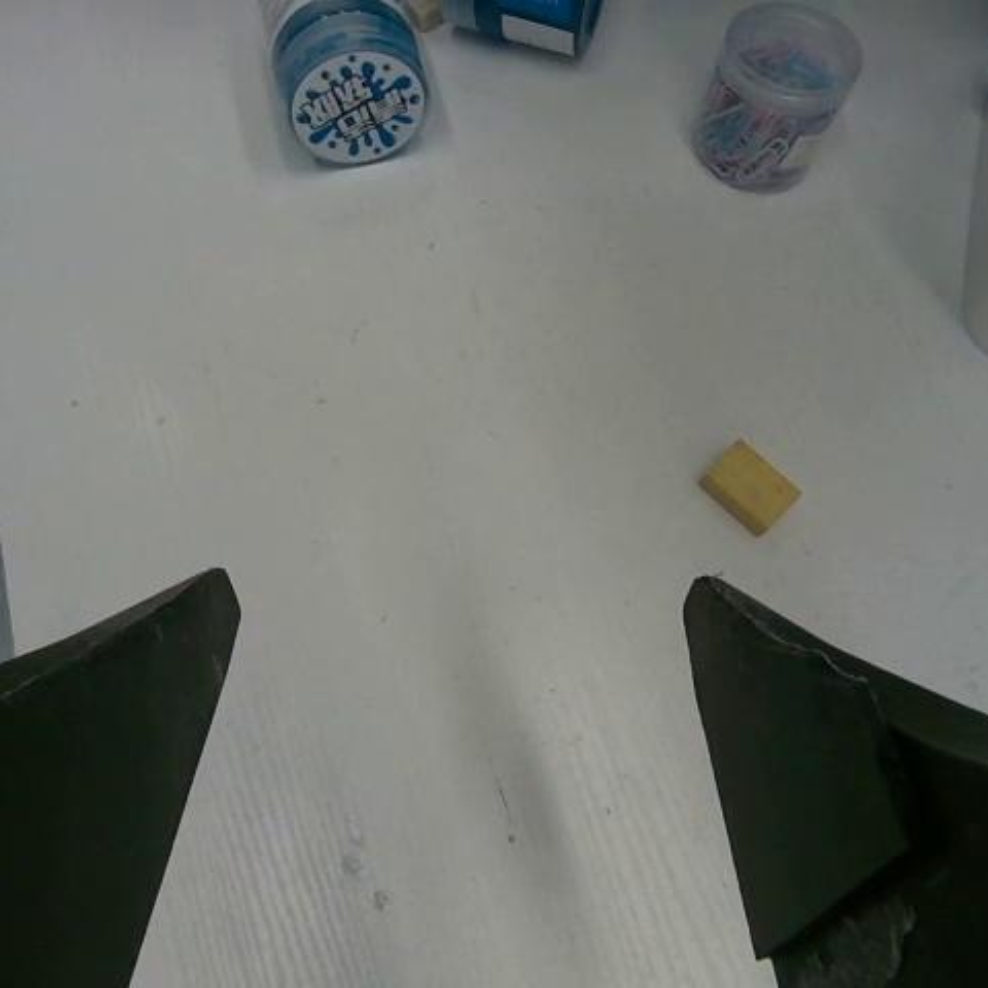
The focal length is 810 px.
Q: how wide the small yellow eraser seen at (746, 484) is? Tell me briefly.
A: Just about 0.032m.
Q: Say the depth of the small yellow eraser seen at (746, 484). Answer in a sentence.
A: It's 0.310m away.
